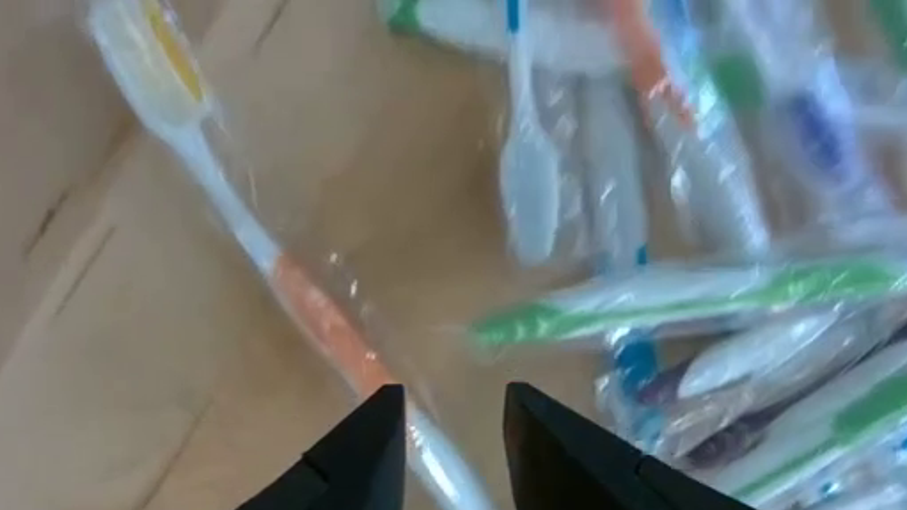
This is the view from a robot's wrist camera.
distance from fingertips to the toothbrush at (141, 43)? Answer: Roughly 0.105 meters.
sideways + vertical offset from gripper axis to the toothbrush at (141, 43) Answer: Left: 0.070 meters, up: 0.067 meters.
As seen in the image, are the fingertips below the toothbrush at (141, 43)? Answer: Yes.
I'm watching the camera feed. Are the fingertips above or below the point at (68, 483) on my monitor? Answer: Above.
